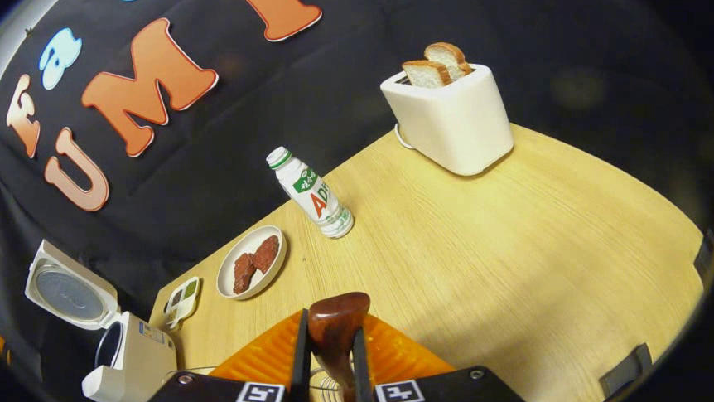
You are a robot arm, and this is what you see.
Does the point at (366,182) lie farther from the camera than the table @ (499,249)? Answer yes or no. Answer: Yes
Estimate the distance between the camera and the point at (138,35). (Unit: cm) Answer: ~37.6 centimetres
What's the depth of the point at (214,207) in this frame (cm)? Answer: ~73.5 centimetres
